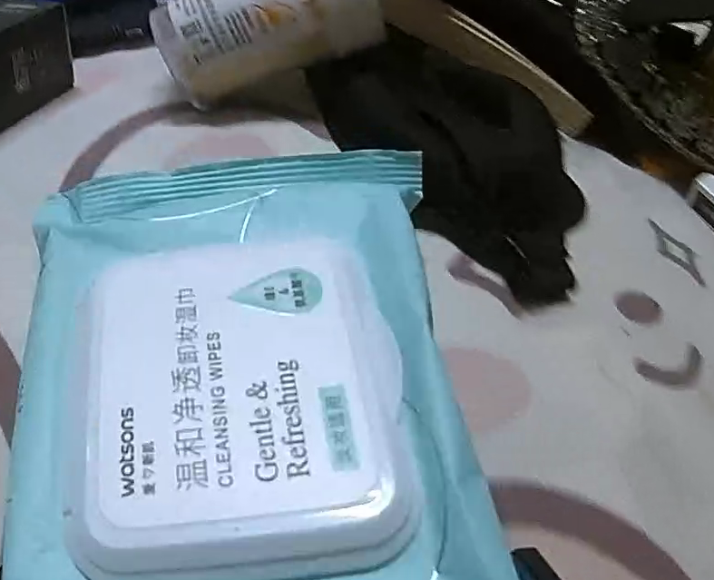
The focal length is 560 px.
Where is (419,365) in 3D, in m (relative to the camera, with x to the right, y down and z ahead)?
(0.012, 0.015, 0.110)

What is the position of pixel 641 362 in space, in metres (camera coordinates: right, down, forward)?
(0.091, 0.019, 0.160)

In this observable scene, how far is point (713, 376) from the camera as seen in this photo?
0.165m

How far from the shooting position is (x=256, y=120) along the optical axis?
0.210m

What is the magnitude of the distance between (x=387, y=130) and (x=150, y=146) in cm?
8.5

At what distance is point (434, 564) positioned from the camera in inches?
3.29

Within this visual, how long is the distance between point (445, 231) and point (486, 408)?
0.207ft

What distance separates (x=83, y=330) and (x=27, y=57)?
0.159 m

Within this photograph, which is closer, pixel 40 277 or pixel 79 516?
pixel 79 516

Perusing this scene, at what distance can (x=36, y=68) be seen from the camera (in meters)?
0.194

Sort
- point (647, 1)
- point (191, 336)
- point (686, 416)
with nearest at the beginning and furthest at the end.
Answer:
point (191, 336), point (686, 416), point (647, 1)

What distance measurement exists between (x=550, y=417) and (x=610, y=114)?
0.594ft

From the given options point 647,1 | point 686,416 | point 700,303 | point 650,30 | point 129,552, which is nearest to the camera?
point 129,552

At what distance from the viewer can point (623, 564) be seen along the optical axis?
0.114 metres

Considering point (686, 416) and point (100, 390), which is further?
point (686, 416)

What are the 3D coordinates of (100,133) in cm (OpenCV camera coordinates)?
(-9.5, -6.4, 19.5)

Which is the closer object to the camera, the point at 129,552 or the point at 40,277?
the point at 129,552

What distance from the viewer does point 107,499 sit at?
0.251 feet

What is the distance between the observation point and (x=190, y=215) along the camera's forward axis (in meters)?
0.134

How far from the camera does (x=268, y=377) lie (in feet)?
0.309

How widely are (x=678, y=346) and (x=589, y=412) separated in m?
0.056

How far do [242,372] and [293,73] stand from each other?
18.6 cm

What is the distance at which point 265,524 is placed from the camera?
0.078 m
